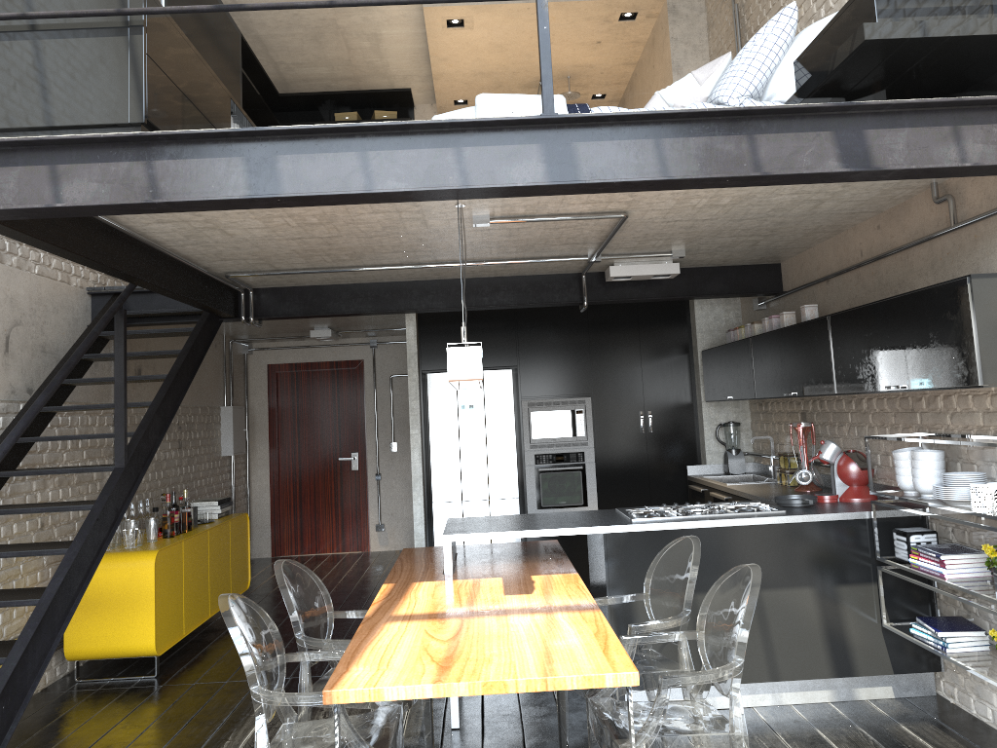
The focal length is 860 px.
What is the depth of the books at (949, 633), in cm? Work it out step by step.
Edges: (911, 631), (986, 632)
Physical size ≈ 33.4 cm
Apparent size = sqrt((986 - 911)^2 + (632 - 631)^2) = 75 px
Depth = focal length * physical size / apparent size = 860 * 33.4 / 75 = 383.0 cm
